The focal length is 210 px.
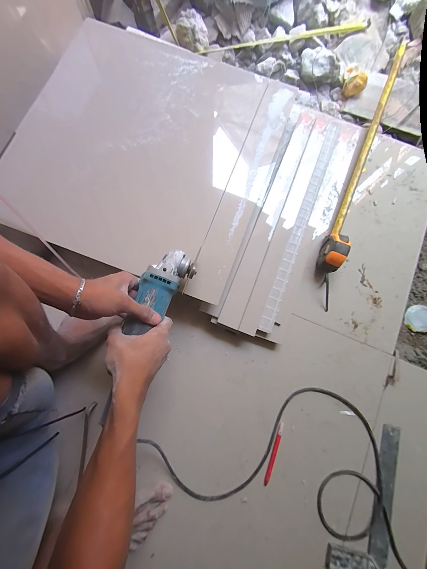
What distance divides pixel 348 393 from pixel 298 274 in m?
0.302

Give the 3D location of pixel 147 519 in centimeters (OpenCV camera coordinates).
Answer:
(-13.5, 48.3, 43.9)

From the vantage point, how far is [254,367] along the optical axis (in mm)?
512

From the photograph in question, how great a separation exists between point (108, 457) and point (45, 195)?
2.487 ft

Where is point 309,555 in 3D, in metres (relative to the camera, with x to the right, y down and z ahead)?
(0.203, 0.573, 0.453)

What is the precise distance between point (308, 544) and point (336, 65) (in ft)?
4.345

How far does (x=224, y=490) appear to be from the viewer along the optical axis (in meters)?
0.472

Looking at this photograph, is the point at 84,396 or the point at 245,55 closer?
the point at 84,396

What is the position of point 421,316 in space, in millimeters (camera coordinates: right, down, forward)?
(554, 84, 568)

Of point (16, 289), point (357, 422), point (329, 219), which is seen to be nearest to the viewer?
point (16, 289)

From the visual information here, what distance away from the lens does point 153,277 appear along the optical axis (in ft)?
1.251

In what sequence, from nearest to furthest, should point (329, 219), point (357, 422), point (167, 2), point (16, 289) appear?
point (16, 289) → point (357, 422) → point (329, 219) → point (167, 2)

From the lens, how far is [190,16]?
66.4 centimetres

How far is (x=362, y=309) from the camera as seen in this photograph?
545mm

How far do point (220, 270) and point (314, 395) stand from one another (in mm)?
372

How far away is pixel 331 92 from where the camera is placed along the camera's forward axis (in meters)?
0.735

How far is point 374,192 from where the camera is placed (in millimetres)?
596

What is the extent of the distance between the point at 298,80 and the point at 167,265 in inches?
32.86

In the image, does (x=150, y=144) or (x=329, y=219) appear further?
(x=329, y=219)

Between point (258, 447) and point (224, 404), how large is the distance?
4.65 inches

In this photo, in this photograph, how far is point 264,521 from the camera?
1.526ft

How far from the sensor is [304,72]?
2.354ft

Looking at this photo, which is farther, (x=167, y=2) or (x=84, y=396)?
(x=167, y=2)
